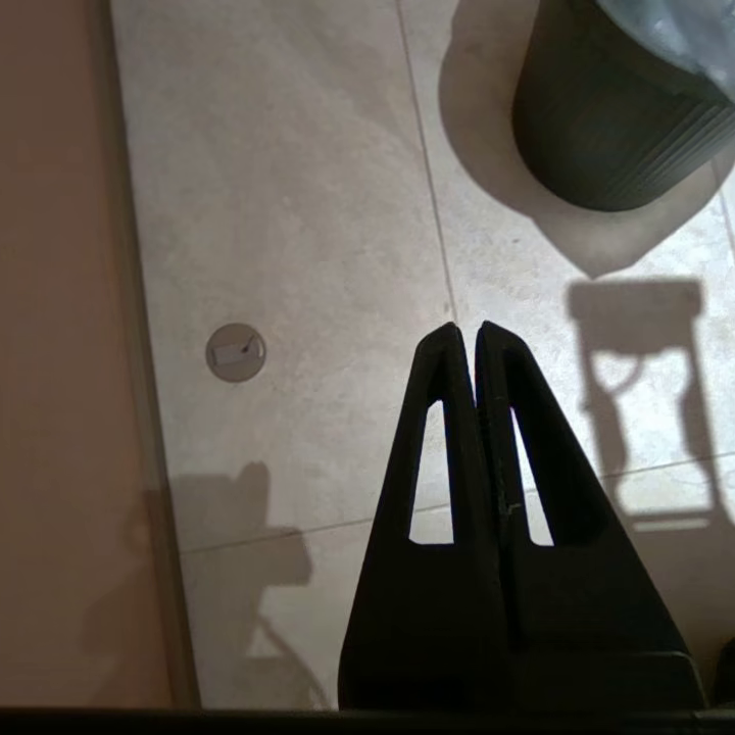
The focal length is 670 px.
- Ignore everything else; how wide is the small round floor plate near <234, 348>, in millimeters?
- About 57 mm across.
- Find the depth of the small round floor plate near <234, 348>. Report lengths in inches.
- Approximately 26.1 in.
